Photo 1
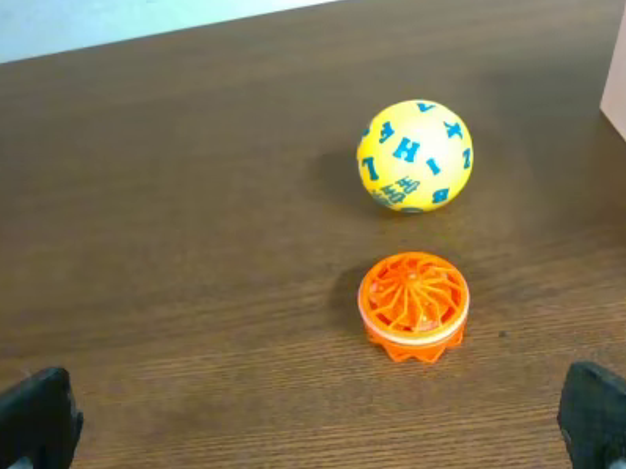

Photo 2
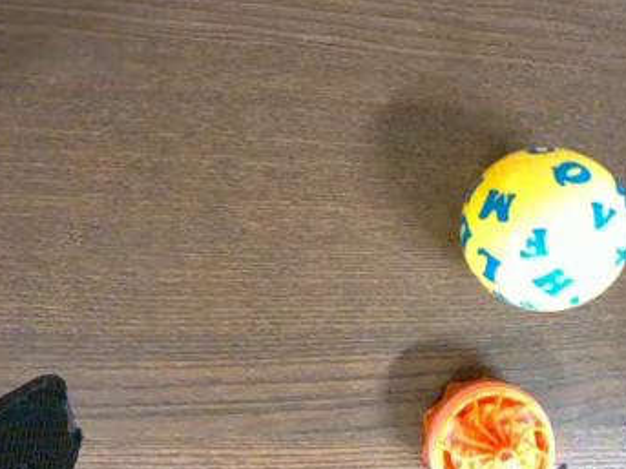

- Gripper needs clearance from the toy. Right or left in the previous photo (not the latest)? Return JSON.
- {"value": "left"}
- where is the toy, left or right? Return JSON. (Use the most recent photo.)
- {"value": "right"}
